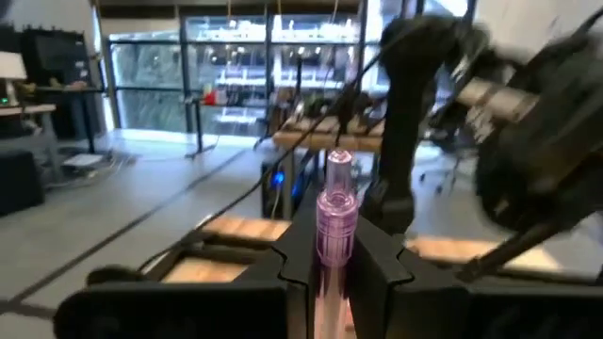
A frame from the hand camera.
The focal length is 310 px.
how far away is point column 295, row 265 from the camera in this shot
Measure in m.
0.07
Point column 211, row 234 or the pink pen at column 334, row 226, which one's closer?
pink pen at column 334, row 226
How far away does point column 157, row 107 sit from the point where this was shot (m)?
4.61
